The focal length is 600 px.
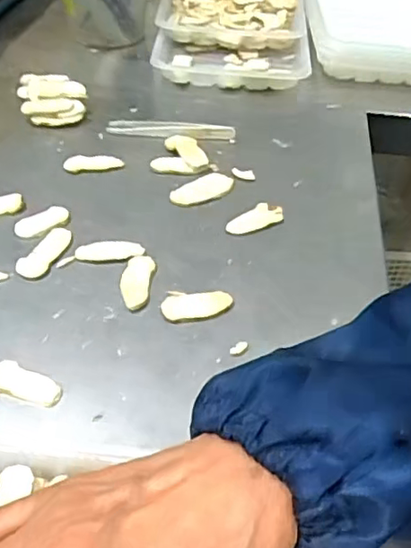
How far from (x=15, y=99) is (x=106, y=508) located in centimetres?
46.3

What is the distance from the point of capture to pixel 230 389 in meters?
0.247

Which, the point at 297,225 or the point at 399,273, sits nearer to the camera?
the point at 297,225

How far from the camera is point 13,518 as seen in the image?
0.219 metres

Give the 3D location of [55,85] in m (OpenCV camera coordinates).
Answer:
(-0.140, -0.175, 0.570)

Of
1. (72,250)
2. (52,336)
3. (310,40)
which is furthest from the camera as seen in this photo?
(310,40)

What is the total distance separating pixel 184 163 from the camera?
1.630 feet

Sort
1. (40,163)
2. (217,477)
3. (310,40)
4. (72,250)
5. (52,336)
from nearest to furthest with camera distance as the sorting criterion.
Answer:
1. (217,477)
2. (52,336)
3. (72,250)
4. (40,163)
5. (310,40)

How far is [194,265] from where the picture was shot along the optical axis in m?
0.424

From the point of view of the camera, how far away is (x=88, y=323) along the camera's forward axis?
0.381 metres

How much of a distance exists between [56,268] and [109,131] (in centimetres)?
17.7

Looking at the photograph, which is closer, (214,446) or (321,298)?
(214,446)

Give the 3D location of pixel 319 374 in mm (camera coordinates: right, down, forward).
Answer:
(44, 38, 225)

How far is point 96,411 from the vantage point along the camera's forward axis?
33.1 cm

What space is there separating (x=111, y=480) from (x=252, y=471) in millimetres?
52

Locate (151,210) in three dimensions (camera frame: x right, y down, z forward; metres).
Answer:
(-0.041, -0.048, 0.461)

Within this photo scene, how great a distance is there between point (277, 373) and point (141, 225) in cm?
23.5

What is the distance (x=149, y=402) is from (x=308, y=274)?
153 millimetres

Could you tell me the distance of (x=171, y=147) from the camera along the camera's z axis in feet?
1.702

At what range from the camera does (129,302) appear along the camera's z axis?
0.391 m

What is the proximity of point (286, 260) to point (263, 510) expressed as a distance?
243mm

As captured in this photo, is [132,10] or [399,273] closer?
[132,10]

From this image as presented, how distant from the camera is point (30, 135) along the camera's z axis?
1.737 ft
